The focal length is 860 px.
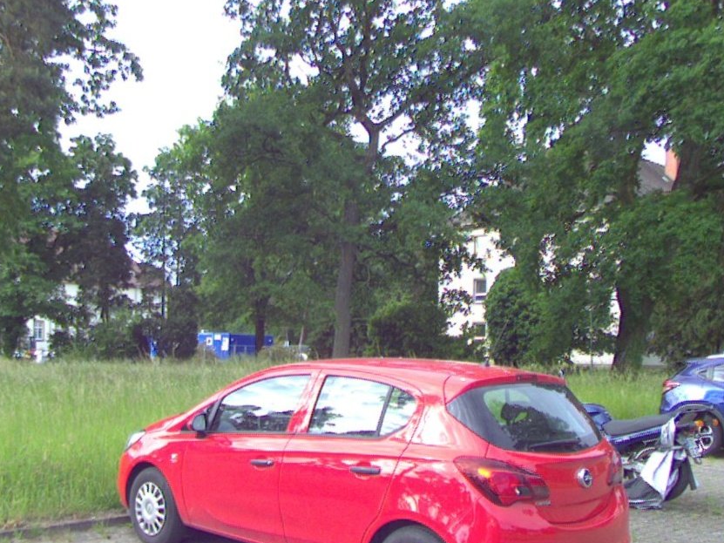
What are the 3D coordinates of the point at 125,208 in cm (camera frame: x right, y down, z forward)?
(-1470, -381, 5259)

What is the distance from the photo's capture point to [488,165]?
3034 centimetres

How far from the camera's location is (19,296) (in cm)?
4989

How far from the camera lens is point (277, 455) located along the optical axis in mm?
5491

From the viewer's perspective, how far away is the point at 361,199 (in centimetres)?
3186

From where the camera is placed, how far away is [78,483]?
7105mm

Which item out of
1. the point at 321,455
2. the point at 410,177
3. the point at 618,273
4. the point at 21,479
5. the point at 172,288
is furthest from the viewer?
the point at 172,288

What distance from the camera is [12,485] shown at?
666 centimetres

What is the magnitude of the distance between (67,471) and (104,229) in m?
46.0

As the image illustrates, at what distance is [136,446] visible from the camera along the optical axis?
21.6 ft

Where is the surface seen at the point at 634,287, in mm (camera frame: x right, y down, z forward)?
(9435, 625, 32536)

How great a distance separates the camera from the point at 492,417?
187 inches

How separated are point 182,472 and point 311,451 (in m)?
1.31

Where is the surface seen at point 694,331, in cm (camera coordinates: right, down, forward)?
(1824, 336, 5173)

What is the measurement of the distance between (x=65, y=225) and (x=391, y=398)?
1893 inches

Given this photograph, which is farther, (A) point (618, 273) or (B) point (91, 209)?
(B) point (91, 209)

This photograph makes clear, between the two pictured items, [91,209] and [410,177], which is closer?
[410,177]

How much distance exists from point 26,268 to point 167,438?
159 feet

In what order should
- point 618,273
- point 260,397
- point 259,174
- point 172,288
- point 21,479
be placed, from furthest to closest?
point 172,288 > point 259,174 > point 618,273 > point 21,479 > point 260,397

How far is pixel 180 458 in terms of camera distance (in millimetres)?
6177

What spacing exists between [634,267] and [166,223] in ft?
95.5

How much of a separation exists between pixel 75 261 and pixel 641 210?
3362 centimetres
